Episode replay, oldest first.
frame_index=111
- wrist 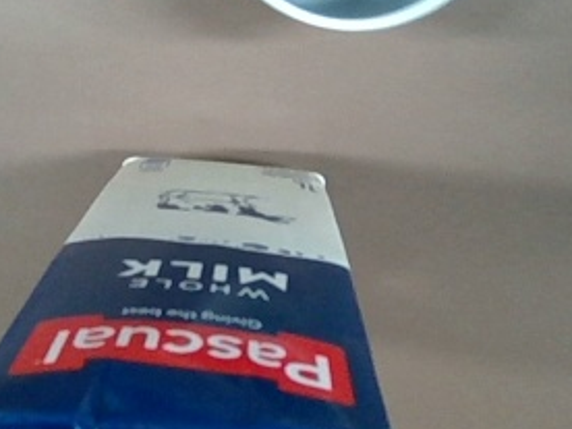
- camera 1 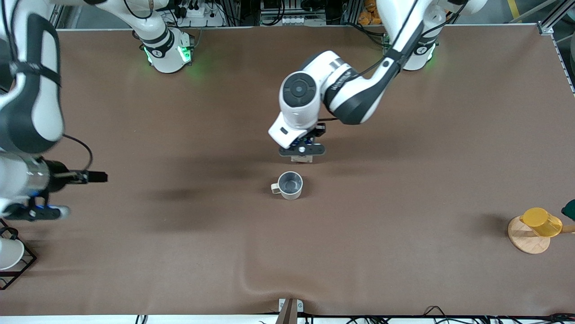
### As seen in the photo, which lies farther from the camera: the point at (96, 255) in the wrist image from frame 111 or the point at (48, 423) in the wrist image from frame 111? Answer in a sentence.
Between the point at (96, 255) in the wrist image from frame 111 and the point at (48, 423) in the wrist image from frame 111, the greater distance from the camera belongs to the point at (96, 255) in the wrist image from frame 111.

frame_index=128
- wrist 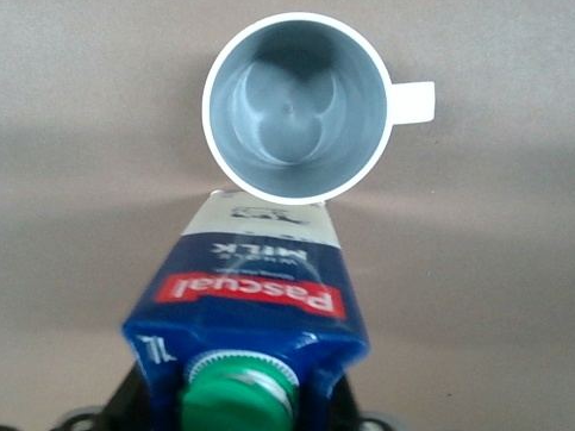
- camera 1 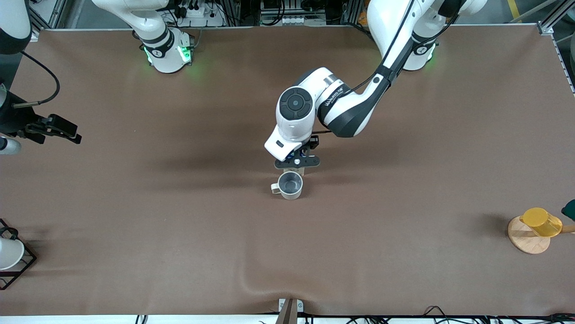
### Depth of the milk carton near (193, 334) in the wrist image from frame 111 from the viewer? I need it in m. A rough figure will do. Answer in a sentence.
The camera is separated from the milk carton near (193, 334) in the wrist image from frame 111 by 0.14 metres.

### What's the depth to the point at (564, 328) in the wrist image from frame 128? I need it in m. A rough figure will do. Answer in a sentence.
The z-distance from the camera to the point at (564, 328) in the wrist image from frame 128 is 0.34 metres.

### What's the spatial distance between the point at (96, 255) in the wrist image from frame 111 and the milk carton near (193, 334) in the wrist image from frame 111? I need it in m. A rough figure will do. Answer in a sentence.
As the crow flies, the point at (96, 255) in the wrist image from frame 111 to the milk carton near (193, 334) in the wrist image from frame 111 is 0.04 metres.

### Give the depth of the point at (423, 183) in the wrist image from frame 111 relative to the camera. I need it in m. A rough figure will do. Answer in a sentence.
Looking through the camera, the point at (423, 183) in the wrist image from frame 111 is about 0.34 metres away.

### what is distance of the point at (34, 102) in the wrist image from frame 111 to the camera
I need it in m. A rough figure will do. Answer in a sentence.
Relative to the camera, the point at (34, 102) in the wrist image from frame 111 sits at a depth of 0.33 metres.

